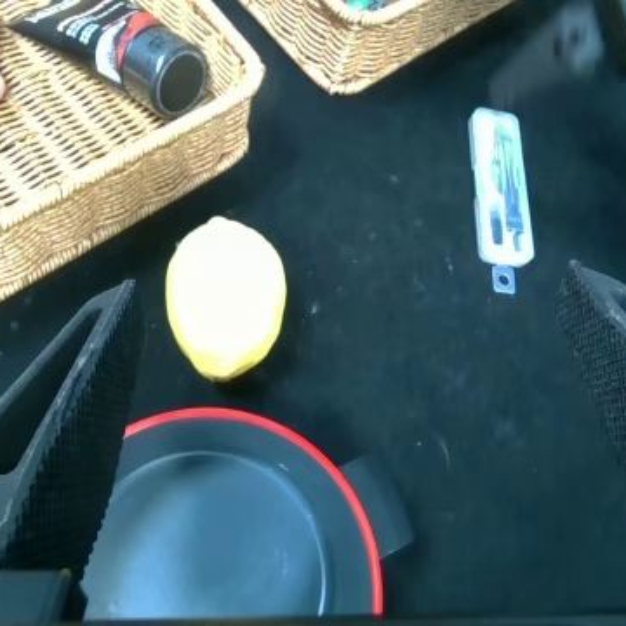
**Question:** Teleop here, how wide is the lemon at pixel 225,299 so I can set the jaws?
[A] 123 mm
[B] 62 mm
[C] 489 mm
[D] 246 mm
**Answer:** [B]

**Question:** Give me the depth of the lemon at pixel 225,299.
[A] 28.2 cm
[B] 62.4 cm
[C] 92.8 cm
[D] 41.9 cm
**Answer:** [A]

